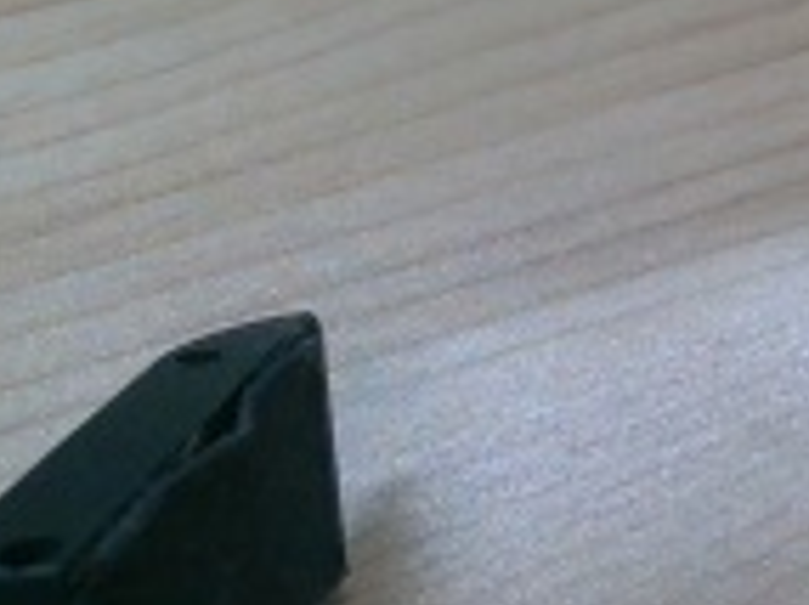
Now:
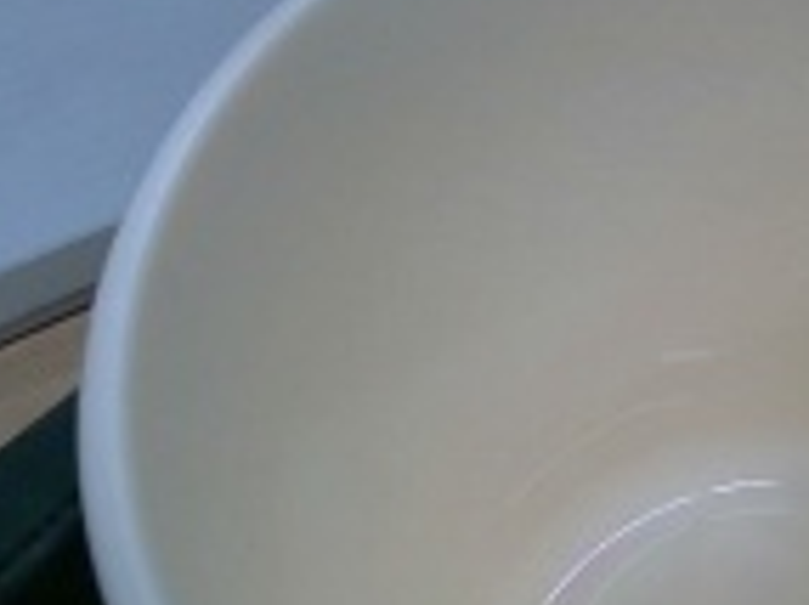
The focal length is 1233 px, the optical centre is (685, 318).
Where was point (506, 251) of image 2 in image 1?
out of view
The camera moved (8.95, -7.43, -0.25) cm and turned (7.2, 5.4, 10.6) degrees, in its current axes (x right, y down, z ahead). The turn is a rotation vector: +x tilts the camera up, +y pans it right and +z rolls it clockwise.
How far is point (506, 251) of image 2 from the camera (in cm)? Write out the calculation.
In image 1: out of view, so can't triangulate
Depth by eye ≈ 9.9 cm
